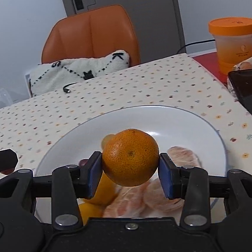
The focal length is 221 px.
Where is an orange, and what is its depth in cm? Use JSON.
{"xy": [131, 157], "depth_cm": 12.9}
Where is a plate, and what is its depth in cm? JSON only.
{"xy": [184, 121], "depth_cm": 26.6}
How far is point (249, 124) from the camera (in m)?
0.255
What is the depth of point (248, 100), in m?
0.300
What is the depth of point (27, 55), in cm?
164.6
